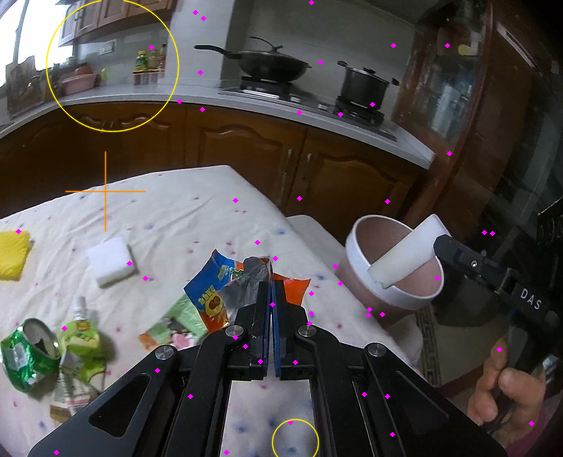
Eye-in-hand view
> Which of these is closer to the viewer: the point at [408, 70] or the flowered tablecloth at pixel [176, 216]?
the flowered tablecloth at pixel [176, 216]
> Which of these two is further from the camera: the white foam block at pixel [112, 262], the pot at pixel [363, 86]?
the pot
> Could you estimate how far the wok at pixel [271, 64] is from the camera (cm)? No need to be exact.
~76 cm
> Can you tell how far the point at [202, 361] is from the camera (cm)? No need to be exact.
~6 cm
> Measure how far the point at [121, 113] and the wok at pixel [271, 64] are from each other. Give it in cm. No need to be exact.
~70 cm
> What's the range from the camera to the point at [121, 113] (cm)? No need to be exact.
~73 cm
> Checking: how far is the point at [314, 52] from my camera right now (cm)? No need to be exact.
~96 cm
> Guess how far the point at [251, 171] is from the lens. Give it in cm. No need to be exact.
~84 cm
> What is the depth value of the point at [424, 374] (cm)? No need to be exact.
~81 cm
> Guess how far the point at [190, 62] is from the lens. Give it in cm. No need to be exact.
~83 cm
